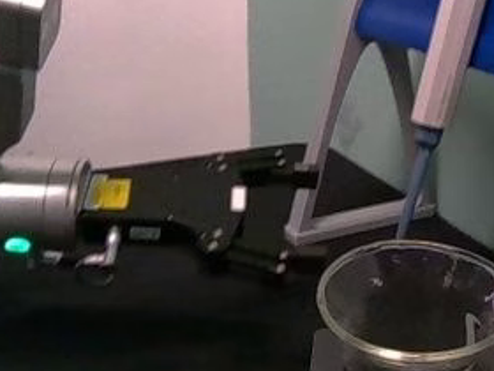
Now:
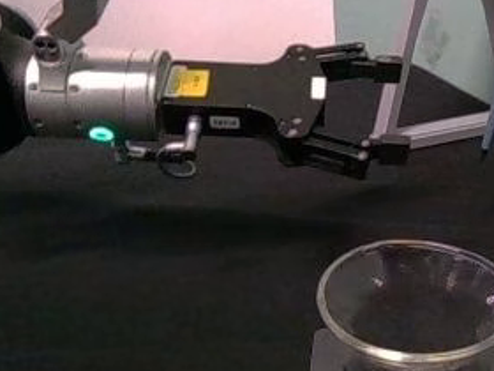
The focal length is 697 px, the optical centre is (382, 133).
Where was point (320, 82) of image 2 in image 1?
[240, 192]
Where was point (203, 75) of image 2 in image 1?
[124, 185]
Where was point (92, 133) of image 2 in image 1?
[8, 244]
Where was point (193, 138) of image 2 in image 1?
[113, 251]
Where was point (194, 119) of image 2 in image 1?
[115, 231]
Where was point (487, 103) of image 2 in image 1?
[399, 191]
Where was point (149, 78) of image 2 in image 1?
[69, 190]
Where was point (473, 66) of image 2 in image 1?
[386, 152]
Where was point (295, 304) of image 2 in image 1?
out of view
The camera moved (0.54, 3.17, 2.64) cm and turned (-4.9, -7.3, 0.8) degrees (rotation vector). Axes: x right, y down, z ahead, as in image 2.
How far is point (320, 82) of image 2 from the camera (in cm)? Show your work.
Match in image 1: (240, 192)
Lens distortion: small
Without the rotation = (240, 192) rotated by (4.9, 7.3, -0.8) degrees = (331, 133)
Parallax in y = 133 - 82 = 51 px
Pixels from centre = 133 - 133 = 0 px
Depth = (focal length * move down - pixels from centre * move ahead) / parallax = (697 * 3.17 - 0 * 2.64) / 51 = (2209.49 - 0) / 51 = 2209.49 / 51 = 43.3 cm
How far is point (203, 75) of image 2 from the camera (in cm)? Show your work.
Match in image 1: (124, 185)
Lens distortion: small
Without the rotation = (124, 185) rotated by (4.9, 7.3, -0.8) degrees = (222, 127)
Parallax in y = 127 - 75 = 52 px
Pixels from centre = 127 - 133 = -6 px
Depth = (focal length * move down - pixels from centre * move ahead) / parallax = (697 * 3.17 - (-6) * 2.64) / 52 = (2209.49 - (-15.84)) / 52 = 2225.33 / 52 = 42.8 cm
